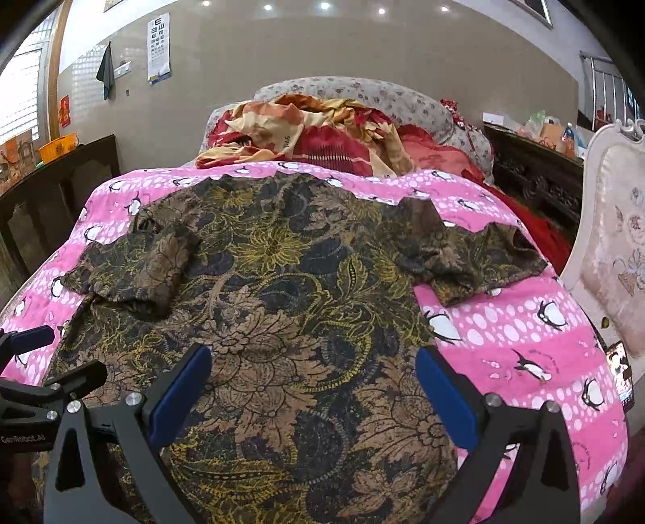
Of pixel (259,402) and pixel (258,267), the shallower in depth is pixel (259,402).
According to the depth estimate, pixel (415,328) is 0.230 metres from the camera.
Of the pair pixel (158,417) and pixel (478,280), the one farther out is pixel (478,280).
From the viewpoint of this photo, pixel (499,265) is 0.287 metres away.
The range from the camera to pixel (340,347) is 0.221 metres.
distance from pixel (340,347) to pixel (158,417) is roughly 0.181 metres
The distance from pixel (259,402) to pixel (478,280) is 0.285 metres.
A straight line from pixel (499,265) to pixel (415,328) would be 0.193 metres long.
